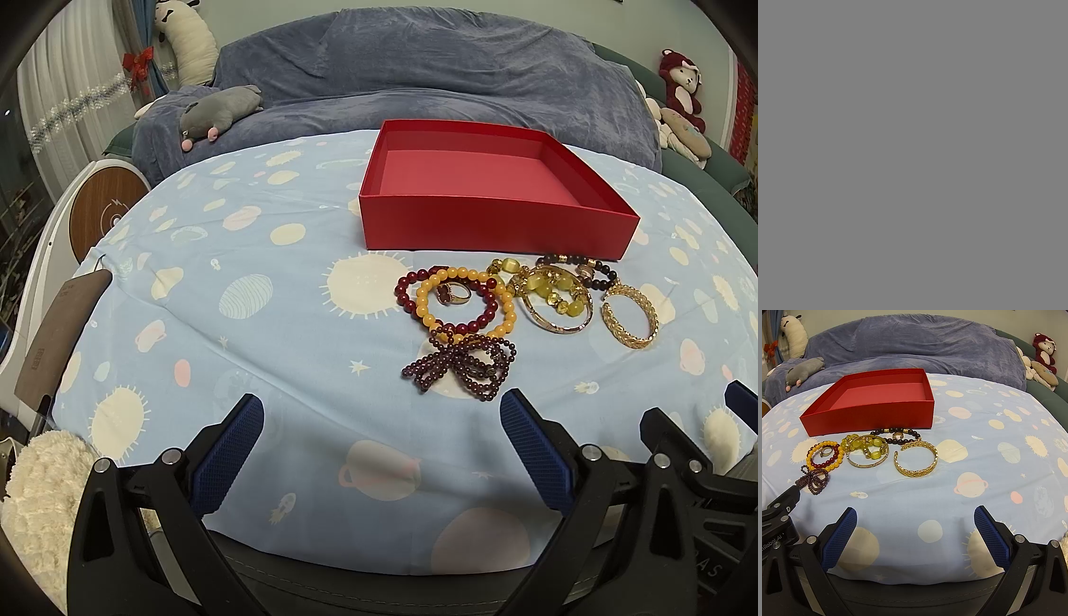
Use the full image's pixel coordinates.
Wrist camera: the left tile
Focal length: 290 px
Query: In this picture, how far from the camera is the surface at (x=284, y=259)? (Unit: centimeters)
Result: 23.2 cm
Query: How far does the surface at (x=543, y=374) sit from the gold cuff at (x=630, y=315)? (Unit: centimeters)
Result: 10.8 cm
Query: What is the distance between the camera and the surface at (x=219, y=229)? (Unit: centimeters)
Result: 28.2 cm
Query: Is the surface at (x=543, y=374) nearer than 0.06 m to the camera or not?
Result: no
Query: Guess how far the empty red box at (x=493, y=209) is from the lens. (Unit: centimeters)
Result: 18.8 cm
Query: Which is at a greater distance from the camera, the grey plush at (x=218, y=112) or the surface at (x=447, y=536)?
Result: the grey plush at (x=218, y=112)
